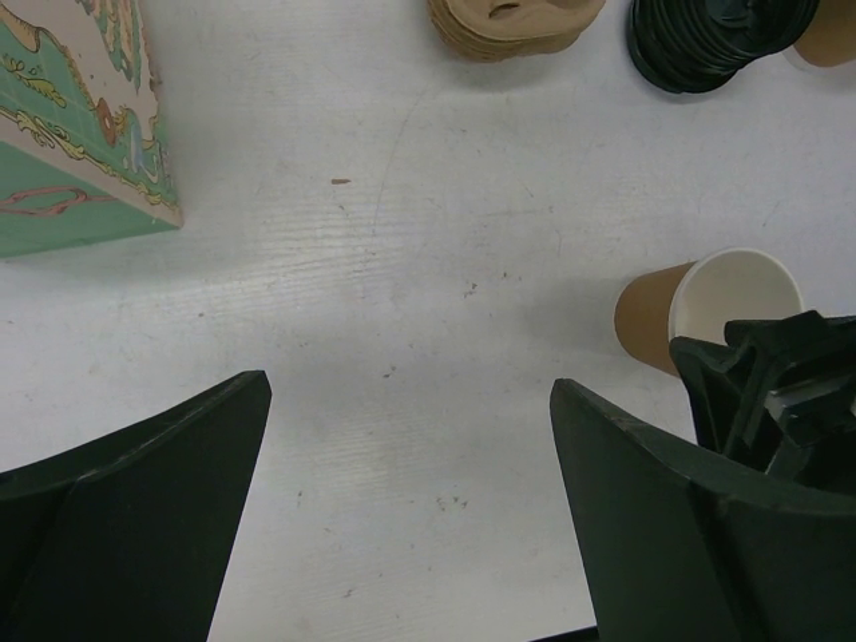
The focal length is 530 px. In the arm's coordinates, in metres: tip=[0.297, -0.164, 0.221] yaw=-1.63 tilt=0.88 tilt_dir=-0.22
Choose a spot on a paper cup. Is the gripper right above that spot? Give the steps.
Paper cup: at (690, 300)
Spot straight below the gripper: (360, 345)
Gap right in the image: about 0.192 m
Gap up in the image: about 0.031 m
Image right, in the arm's axes = (cos(yaw), sin(yaw)) = (cos(-1.63), sin(-1.63)) = (-0.059, -0.998)
Image up, in the arm's axes = (-sin(yaw), cos(yaw)) = (0.998, -0.059)
Move = gap right * image right + gap up * image up = 0.192 * (-0.059, -0.998) + 0.031 * (0.998, -0.059) = (0.020, -0.193) m
New position = tip + move = (0.297, -0.164) + (0.020, -0.193) = (0.317, -0.357) m
Length of the move = sqrt(0.020^2 + (-0.193)^2) = 0.194 m
Lined up (within 0.02 m)? 0.194 >= 0.02, so no
